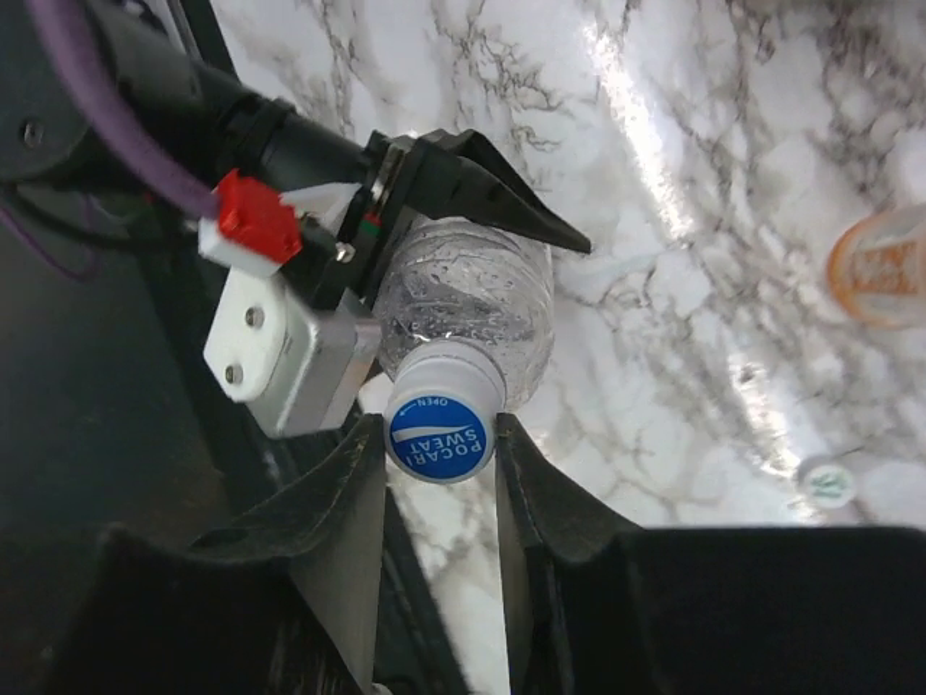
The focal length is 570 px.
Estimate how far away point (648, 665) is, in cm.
3.0
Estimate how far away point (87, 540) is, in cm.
3.4
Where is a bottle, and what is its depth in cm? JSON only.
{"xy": [465, 303], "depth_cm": 19.5}
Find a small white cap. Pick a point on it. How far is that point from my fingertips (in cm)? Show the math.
Where the fingertips would meet: at (443, 425), depth: about 14.9 cm
Small white cap: at (449, 394), depth: about 13.6 cm
Ahead = object depth - fingertip depth = 13.6 - 14.9 = -1.3 cm
Right of the fingertips: about 0.2 cm
Down from the fingertips: about -0.9 cm
Distance = sqrt(ahead^2 + right^2 + down^2) = sqrt((-1.3)^2 + 0.2^2 + (-0.9)^2) = 1.6 cm
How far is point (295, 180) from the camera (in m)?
0.209
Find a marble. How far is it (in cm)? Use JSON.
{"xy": [712, 136], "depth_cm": 36.0}
